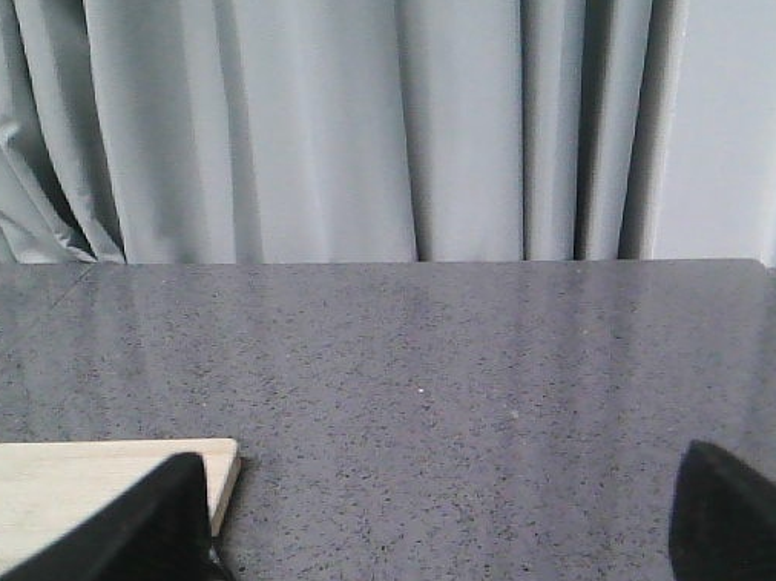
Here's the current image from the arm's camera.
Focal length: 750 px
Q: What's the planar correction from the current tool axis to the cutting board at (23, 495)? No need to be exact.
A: left 0.23 m; down 0.18 m
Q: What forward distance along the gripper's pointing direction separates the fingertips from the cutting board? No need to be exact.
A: 0.26 m
